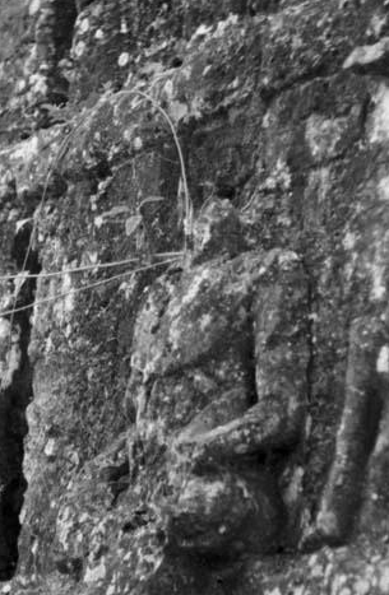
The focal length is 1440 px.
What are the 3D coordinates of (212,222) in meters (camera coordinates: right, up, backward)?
(0.04, 0.18, -3.53)

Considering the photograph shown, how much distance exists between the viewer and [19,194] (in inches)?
175

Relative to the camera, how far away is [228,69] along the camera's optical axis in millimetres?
3748

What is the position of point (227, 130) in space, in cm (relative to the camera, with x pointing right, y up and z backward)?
(9, 43, -374)

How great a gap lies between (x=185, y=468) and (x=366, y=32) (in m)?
1.10

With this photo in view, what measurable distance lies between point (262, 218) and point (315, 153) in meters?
0.21

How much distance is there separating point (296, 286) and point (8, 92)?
1.83 meters

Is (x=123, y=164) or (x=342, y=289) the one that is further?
(x=123, y=164)

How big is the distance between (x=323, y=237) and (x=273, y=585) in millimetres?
815

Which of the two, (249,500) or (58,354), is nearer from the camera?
(249,500)

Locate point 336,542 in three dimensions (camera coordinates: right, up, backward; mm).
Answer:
(296, -512, -2999)

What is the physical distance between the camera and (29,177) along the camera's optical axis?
14.5 ft

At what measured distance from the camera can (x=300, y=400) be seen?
3.19 m

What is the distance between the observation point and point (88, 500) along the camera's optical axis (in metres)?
3.62

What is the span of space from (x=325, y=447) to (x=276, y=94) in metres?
0.96

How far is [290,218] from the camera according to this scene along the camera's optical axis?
346 centimetres

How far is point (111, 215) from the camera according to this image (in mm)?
4029

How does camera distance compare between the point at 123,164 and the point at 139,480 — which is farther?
the point at 123,164

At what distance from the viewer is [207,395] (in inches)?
130

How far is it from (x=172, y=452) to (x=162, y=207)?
894mm

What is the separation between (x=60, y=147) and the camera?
14.1 ft
